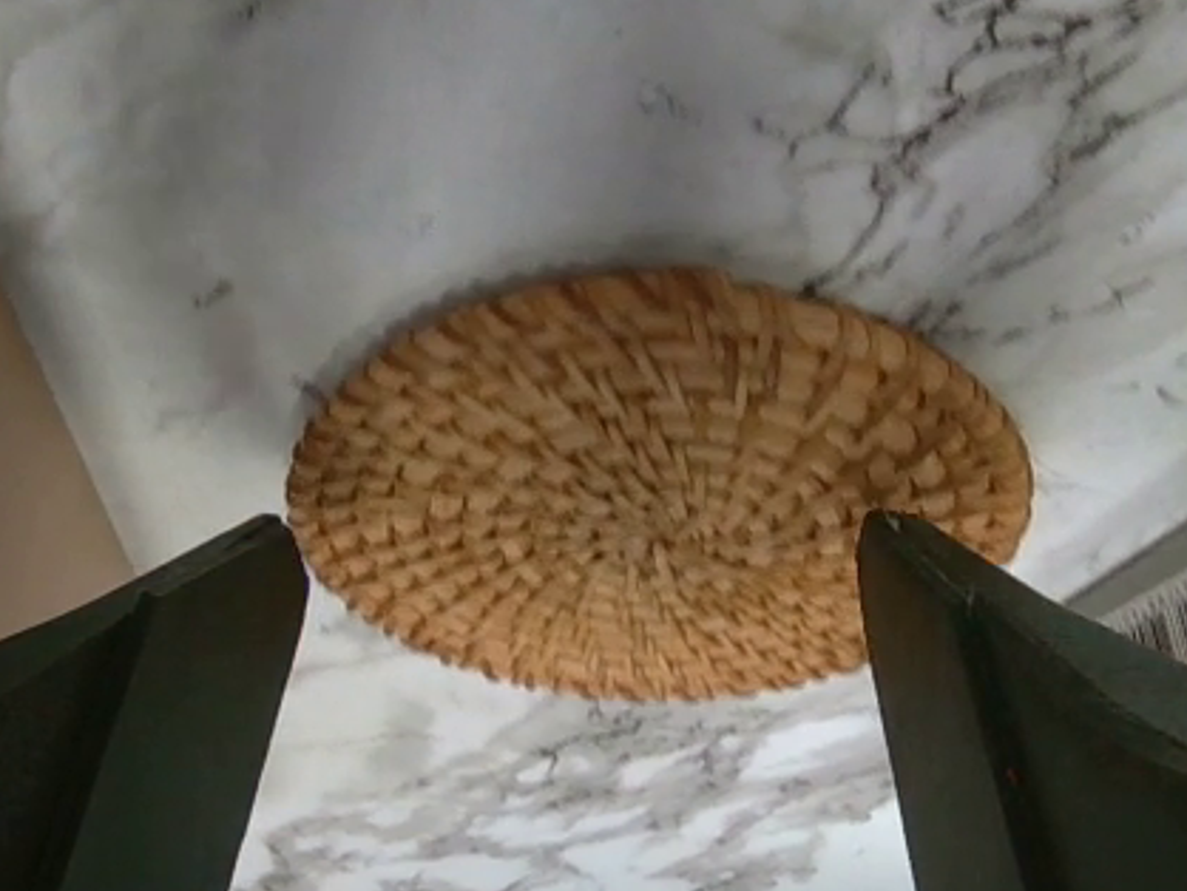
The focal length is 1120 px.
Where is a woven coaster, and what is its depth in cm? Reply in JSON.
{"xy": [600, 483], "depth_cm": 15.4}
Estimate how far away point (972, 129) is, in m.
0.113
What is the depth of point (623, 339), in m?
0.131
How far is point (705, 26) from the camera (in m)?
0.104
